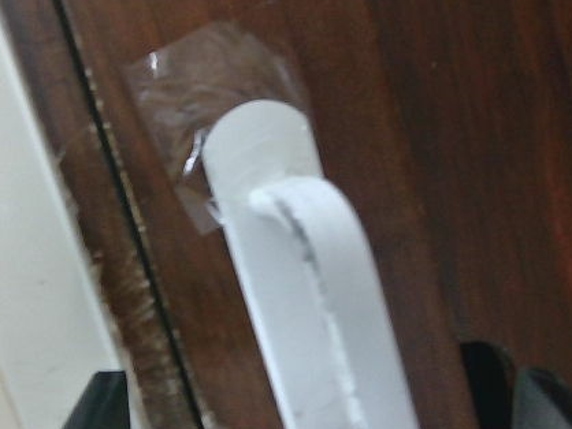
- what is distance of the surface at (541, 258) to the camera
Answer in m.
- It's about 0.204 m away.
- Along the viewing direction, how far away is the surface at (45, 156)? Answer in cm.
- The depth is 15.5 cm.
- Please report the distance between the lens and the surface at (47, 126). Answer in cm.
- It's 15.0 cm away.
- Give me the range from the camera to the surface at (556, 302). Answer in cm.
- Approximately 20.7 cm.
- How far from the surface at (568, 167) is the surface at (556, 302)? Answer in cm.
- It's about 4.3 cm.
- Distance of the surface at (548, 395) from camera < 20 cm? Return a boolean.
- true
